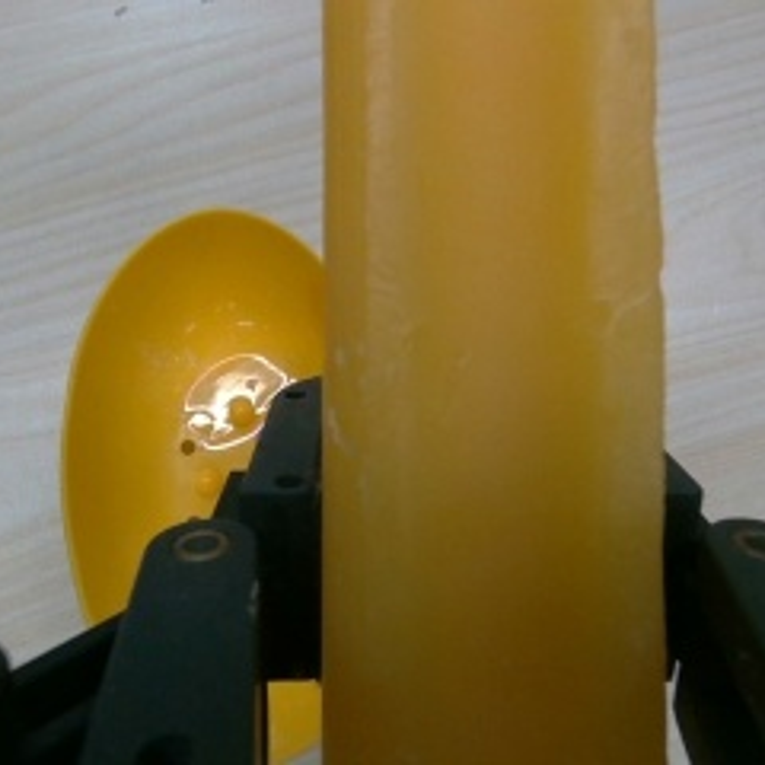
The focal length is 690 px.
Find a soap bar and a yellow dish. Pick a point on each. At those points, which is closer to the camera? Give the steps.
Soap bar: pixel (492, 460), depth ≈ 6.4 cm
Yellow dish: pixel (202, 336), depth ≈ 18.5 cm
Comparison: 6.4 < 18.5
Closer: soap bar
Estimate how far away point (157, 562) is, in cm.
7.0
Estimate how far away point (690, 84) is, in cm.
26.4
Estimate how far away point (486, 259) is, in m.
0.06
